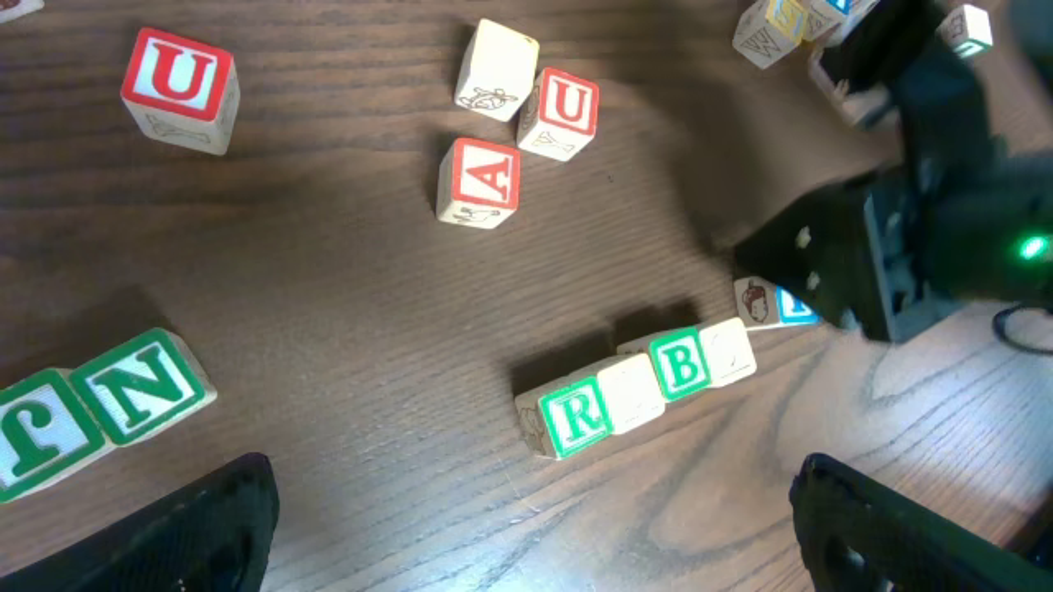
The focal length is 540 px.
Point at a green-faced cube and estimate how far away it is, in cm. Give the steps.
Pixel: (140, 387)
Edges: (120, 348), (166, 428)
Apparent span = sqrt((166 - 120)^2 + (428 - 348)^2) = 92 px
Physical span: about 3.0 cm
Distance = focal length * physical span / apparent span = 540 * 3.0 / 92 = 17.6 cm
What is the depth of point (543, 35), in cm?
29.5
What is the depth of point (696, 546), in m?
0.28
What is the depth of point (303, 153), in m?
0.24
